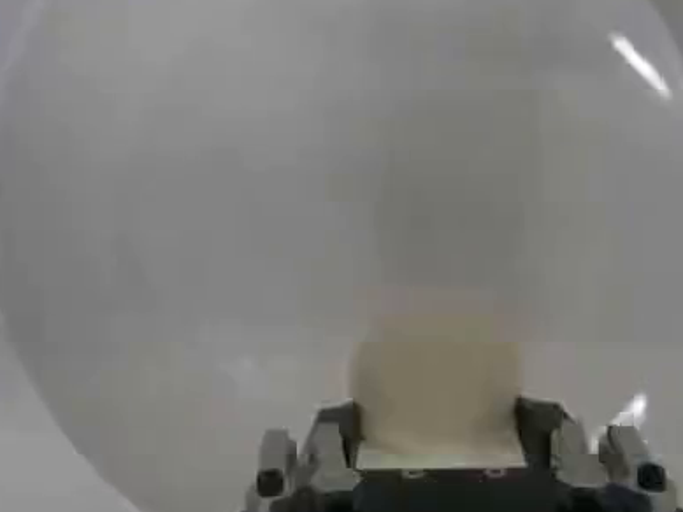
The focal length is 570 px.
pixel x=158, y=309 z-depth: 24.8 cm
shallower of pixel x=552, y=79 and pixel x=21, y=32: pixel x=21, y=32
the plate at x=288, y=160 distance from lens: 25.3 cm
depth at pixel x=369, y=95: 25.5 cm
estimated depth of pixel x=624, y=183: 26.5 cm
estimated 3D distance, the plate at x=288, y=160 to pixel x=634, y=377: 19.9 cm
